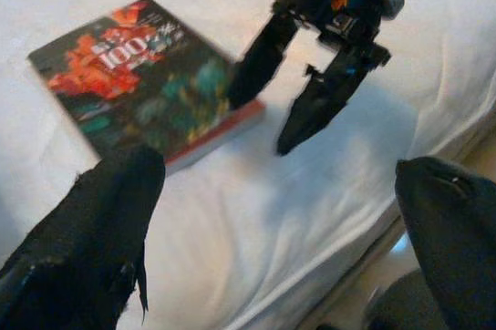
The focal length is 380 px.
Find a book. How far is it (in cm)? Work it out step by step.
Position in the image: (143, 83)
Endpoints: (79, 131), (209, 41)
Size in pixels = √((209 − 79)² + (131 − 41)²) = 158 px
Real size ≈ 14.7 cm
Depth = focal length × real size ÷ size in pixels = 380 × 14.7 ÷ 158 = 35.4 cm
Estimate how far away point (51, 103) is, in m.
0.341
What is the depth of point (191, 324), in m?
0.266
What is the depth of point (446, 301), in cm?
7.6
